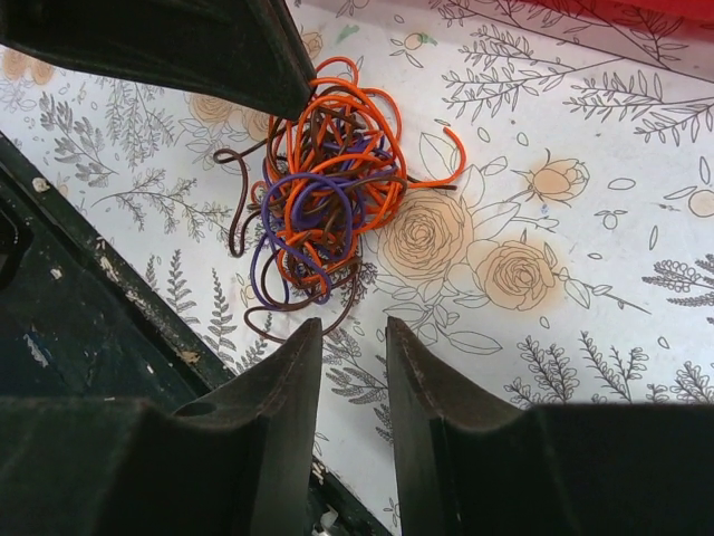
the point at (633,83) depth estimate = 16 cm
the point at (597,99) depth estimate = 16 cm
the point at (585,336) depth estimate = 16 cm
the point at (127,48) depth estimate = 12 cm
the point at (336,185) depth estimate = 17 cm
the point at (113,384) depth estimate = 26 cm
